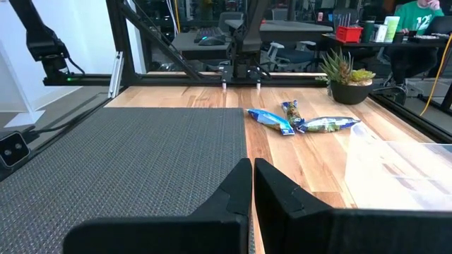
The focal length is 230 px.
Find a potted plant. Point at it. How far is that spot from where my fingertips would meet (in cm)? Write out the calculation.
Where the fingertips would meet: pixel (250, 167), depth ~ 10.9 cm
Potted plant: pixel (350, 82), depth ~ 58.0 cm
Ahead = object depth - fingertip depth = 58.0 - 10.9 = 47.1 cm
Right of the fingertips ~ 30.0 cm
Down from the fingertips ~ -13.4 cm
Distance = sqrt(ahead**2 + right**2 + down**2) = sqrt(47.1**2 + 30.0**2 + (-13.4)**2) = 57.4 cm
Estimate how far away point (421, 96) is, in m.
3.037
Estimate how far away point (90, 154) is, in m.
0.387
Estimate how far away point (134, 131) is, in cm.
46.3
